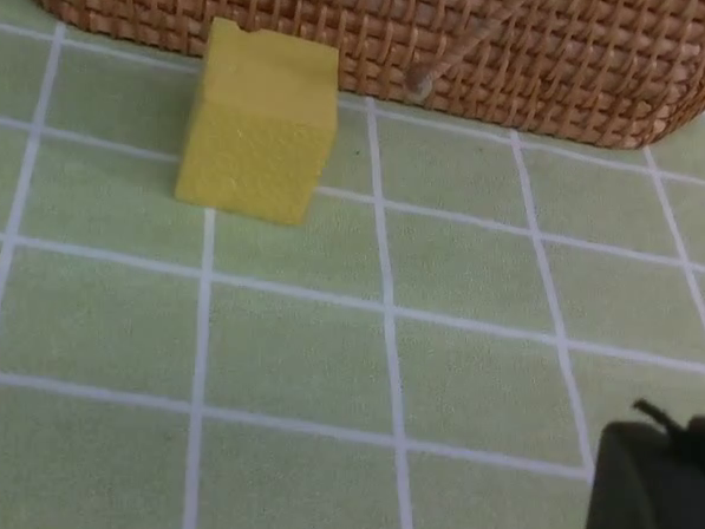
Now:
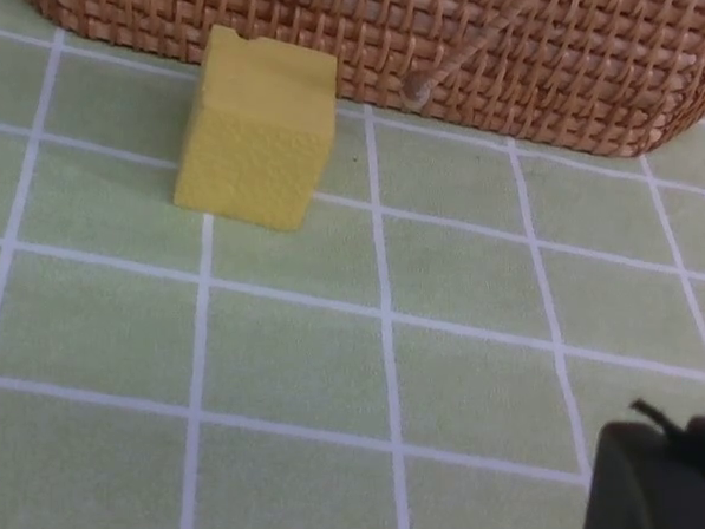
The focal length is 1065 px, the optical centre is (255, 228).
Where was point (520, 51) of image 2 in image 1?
[522, 42]
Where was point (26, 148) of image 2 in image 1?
[27, 142]
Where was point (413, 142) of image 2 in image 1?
[416, 135]
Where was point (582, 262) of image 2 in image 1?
[586, 255]
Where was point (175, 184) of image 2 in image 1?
[176, 179]
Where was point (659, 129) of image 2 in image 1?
[663, 120]
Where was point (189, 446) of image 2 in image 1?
[192, 442]
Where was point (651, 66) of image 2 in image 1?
[655, 57]
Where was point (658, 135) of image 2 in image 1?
[662, 126]
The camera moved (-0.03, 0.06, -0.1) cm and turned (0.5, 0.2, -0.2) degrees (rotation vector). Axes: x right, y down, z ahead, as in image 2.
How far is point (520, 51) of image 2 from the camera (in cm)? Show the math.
In image 1: (522, 42)
Lens distortion: small
With the camera's turn undone = (522, 42) rotated by (-0.5, -0.2, 0.2) degrees = (518, 53)
Parallax in x = 518 - 520 = -2 px, too small to triangulate
Estimated depth ≈ 30.8 cm
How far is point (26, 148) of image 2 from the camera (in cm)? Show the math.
In image 1: (27, 142)
Lens distortion: small
With the camera's turn undone = (27, 142) rotated by (-0.5, -0.2, 0.2) degrees = (24, 150)
Parallax in x = 24 - 26 = -2 px, too small to triangulate
Estimated depth ≈ 27.3 cm
